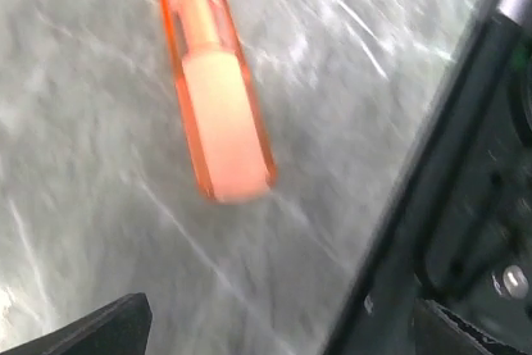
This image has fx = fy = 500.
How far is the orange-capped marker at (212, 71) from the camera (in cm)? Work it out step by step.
Physical size: about 2.4 cm
Opposite edges: (174, 81), (245, 64)
Size in pixels = sqrt((245 - 174)^2 + (81 - 64)^2) = 73 px
Depth = focal length * physical size / size in pixels = 500 * 2.4 / 73 = 16.4 cm
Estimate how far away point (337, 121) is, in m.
0.191
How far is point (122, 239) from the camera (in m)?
0.169
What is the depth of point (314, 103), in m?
0.189
